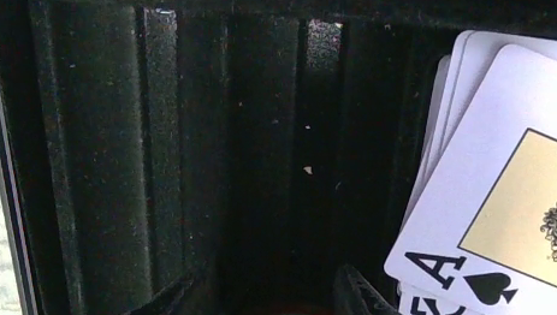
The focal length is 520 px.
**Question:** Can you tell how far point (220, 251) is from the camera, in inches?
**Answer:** That's 6.2 inches.

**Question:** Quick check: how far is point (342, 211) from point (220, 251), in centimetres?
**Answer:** Approximately 3.9 centimetres.

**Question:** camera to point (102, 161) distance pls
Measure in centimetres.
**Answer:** Point (102, 161) sits about 14.9 centimetres away.

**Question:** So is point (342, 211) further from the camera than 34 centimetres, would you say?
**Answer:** nope

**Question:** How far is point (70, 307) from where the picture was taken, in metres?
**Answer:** It's roughly 0.154 metres from the lens.

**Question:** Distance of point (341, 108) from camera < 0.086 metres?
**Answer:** nope

